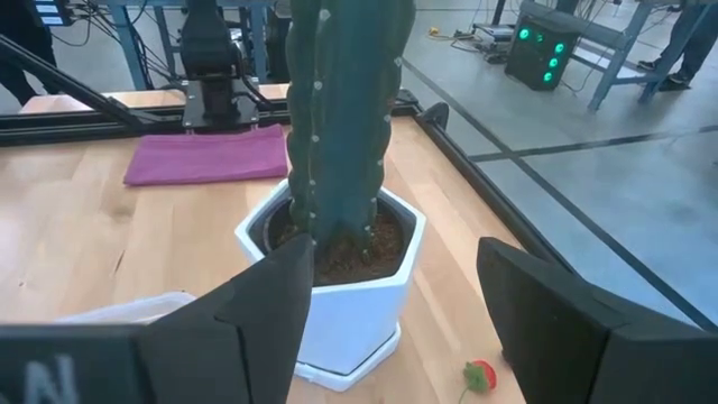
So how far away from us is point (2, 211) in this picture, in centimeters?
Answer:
Around 44.1 cm
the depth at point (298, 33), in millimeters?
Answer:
Around 176 mm
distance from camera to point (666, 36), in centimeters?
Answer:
Around 270.1 cm
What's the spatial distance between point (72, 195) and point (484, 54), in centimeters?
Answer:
Around 413.4 cm
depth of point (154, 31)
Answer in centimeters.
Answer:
Around 216.5 cm
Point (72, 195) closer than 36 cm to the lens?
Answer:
No
